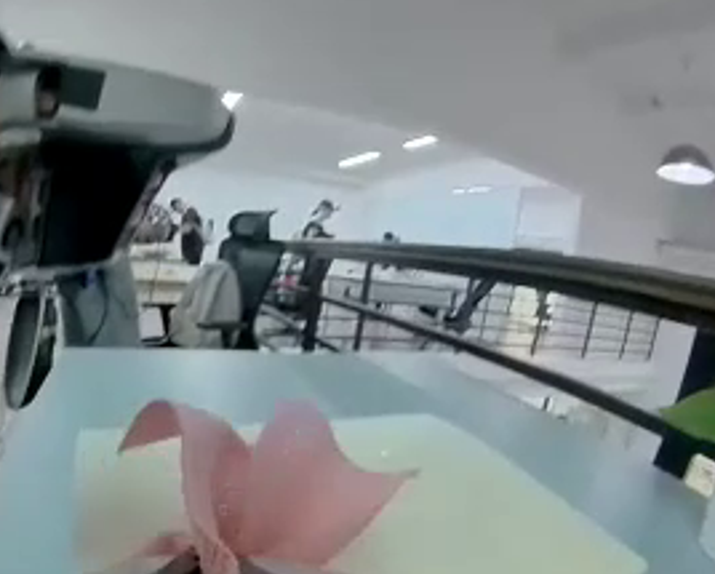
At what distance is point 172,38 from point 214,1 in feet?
1.471

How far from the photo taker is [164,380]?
0.525m

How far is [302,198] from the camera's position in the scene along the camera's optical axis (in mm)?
8034

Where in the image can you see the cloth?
(220,540)

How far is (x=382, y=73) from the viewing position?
3.574 m

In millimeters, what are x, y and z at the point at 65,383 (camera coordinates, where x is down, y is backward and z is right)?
(123, -431, -386)

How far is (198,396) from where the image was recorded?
49.6cm

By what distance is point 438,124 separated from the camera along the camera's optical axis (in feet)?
13.226

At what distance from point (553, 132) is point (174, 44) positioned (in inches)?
165.80

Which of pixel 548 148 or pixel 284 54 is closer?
pixel 284 54

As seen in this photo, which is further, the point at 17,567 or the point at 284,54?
the point at 284,54

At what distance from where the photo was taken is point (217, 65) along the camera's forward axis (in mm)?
2844

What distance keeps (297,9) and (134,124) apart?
3.627m

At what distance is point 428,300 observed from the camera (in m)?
4.613

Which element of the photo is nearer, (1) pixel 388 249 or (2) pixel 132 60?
(1) pixel 388 249

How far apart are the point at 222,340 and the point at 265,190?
646.5 cm

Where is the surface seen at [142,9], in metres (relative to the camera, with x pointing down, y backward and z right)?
(-2.122, -2.438, -1.375)

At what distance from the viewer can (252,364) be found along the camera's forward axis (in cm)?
69.6

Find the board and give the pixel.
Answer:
(481, 529)
